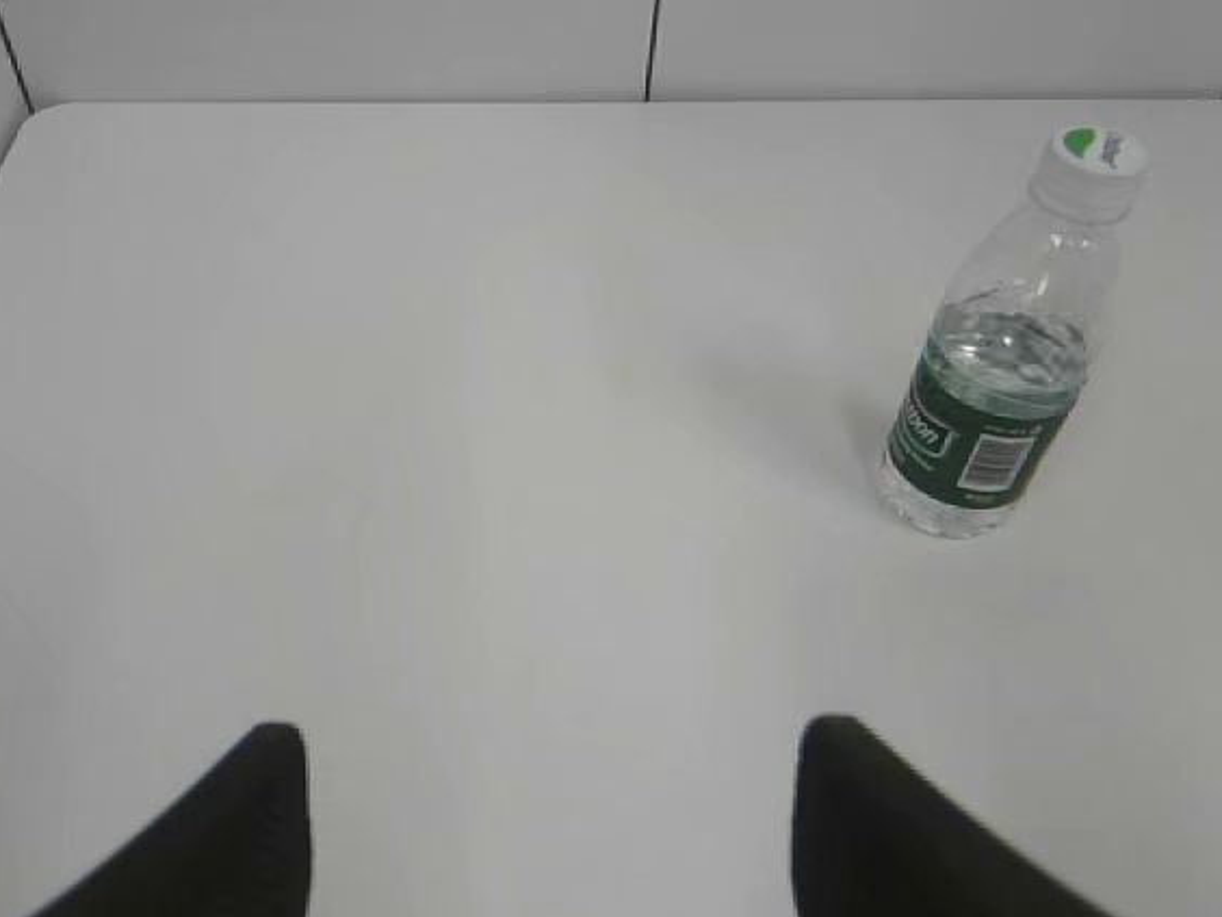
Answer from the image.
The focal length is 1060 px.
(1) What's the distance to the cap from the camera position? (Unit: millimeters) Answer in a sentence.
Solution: The camera sees the cap at a depth of 344 millimeters.
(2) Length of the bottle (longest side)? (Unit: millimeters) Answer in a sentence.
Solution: Taking its longest dimension, the bottle measures about 159 millimeters.
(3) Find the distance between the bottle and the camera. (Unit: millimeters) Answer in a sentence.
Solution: The bottle appears at a camera distance of 376 millimeters.
